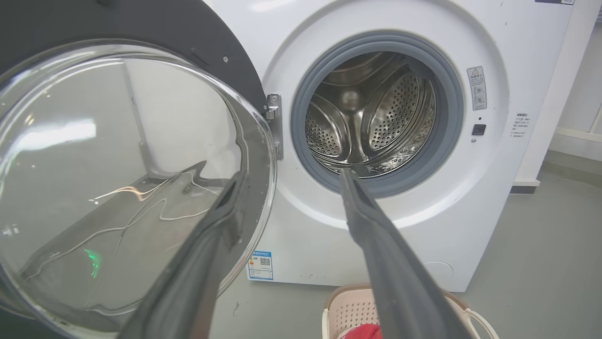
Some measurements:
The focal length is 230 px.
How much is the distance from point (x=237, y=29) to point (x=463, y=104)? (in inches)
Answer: 17.4
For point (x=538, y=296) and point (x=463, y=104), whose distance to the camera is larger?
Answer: point (x=538, y=296)
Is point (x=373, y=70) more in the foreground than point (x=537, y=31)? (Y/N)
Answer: N
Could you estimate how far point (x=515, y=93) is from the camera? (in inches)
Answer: 15.7
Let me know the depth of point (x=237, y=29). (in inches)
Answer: 15.6
